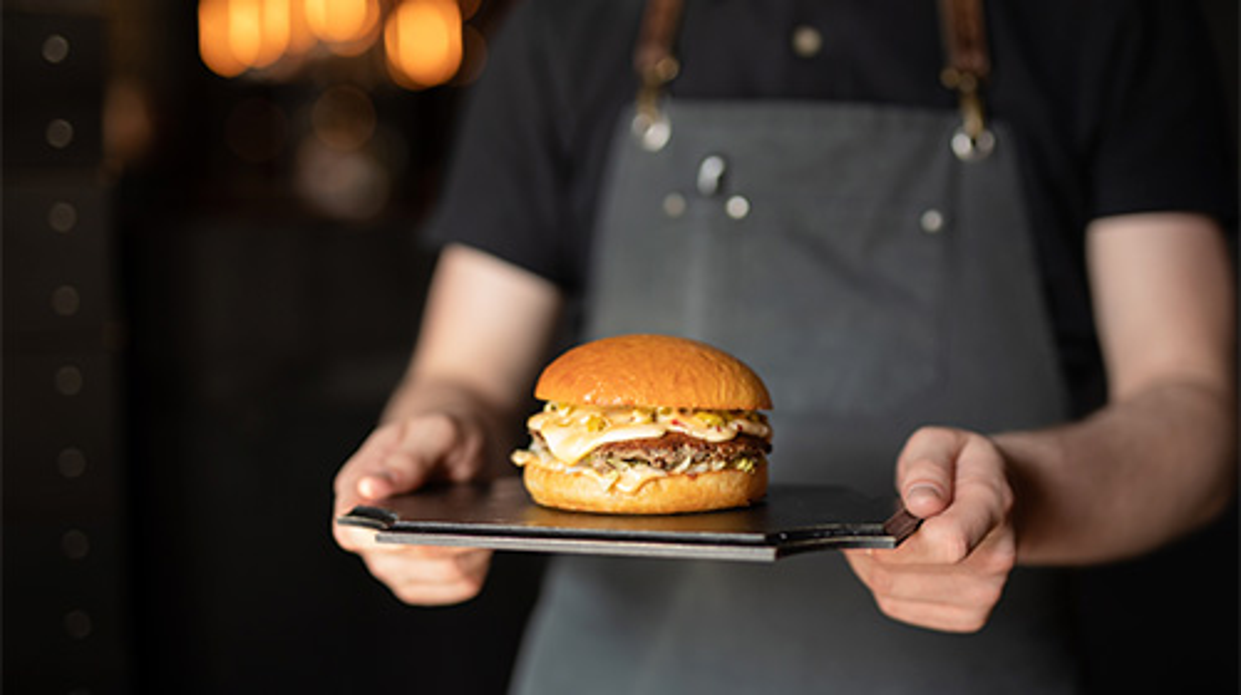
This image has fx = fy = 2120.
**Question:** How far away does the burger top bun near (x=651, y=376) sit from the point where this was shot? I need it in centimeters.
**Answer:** Roughly 97.0 cm.

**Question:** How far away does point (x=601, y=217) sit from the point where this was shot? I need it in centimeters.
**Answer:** Roughly 121.8 cm.

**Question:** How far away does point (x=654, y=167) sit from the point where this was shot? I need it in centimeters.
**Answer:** Roughly 119.2 cm.

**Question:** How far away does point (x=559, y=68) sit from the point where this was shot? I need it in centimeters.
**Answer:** Roughly 123.1 cm.

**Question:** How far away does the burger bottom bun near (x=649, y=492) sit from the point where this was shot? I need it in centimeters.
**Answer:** Roughly 96.9 cm.

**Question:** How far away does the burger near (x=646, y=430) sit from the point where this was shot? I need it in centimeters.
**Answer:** Roughly 98.3 cm.

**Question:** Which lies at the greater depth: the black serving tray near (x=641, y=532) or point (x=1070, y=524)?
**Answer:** I'd go with point (x=1070, y=524).

